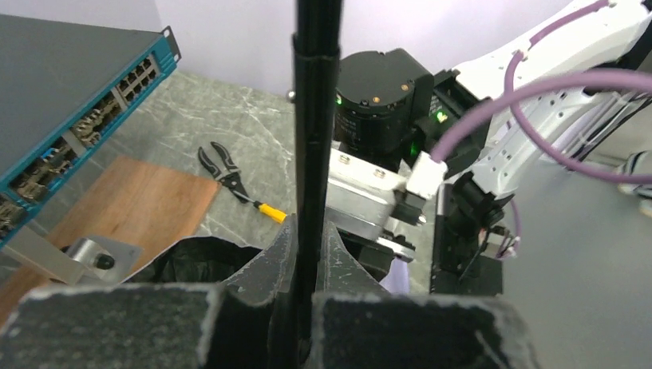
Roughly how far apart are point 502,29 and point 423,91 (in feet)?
1.73

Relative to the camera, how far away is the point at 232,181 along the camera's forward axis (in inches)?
26.91

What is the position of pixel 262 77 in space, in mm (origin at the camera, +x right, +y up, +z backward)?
(-158, 266, -863)

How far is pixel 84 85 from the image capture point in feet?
1.11

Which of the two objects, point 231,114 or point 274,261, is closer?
point 274,261

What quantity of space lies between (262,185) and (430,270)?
356 millimetres

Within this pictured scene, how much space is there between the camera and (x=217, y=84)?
0.87m

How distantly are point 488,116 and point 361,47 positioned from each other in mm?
525

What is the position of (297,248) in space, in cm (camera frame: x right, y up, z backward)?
(-0.9, -1.9, -10.4)

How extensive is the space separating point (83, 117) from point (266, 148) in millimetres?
441

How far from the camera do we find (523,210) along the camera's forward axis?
0.70 metres

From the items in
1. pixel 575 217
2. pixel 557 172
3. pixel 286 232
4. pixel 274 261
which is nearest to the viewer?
pixel 274 261

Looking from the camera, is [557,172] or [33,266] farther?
[557,172]

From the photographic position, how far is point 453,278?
59.6 centimetres

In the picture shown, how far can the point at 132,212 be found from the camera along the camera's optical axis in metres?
0.61

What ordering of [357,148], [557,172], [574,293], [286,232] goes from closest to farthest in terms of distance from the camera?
[286,232], [357,148], [574,293], [557,172]

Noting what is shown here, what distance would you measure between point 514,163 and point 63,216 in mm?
749

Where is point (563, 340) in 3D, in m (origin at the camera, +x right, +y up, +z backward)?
(0.384, -0.252, -0.545)

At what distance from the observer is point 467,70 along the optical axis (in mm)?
310

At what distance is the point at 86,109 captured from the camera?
0.32m

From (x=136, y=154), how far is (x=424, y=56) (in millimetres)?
632

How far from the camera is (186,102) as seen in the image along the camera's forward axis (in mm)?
819

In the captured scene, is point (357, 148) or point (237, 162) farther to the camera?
point (237, 162)
